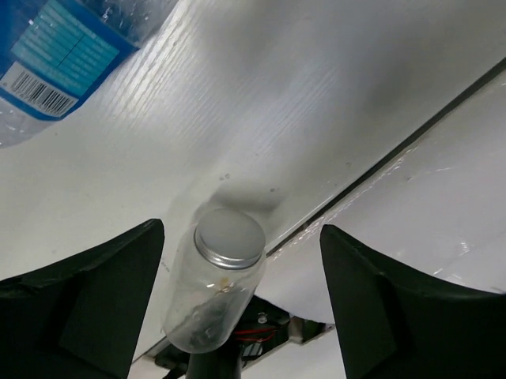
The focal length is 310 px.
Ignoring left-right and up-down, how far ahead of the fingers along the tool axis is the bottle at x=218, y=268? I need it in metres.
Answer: About 0.015 metres, forward only.
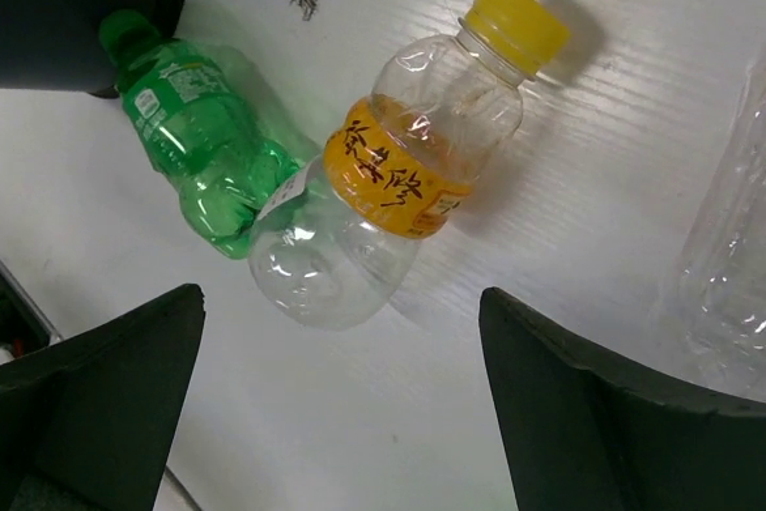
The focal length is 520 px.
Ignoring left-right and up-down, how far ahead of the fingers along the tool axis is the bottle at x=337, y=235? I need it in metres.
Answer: About 0.044 metres, forward only.
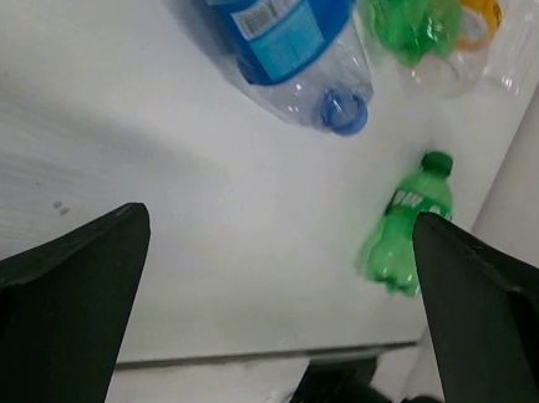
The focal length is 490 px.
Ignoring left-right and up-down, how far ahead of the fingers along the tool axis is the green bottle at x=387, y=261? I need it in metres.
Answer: About 0.150 metres, forward only.
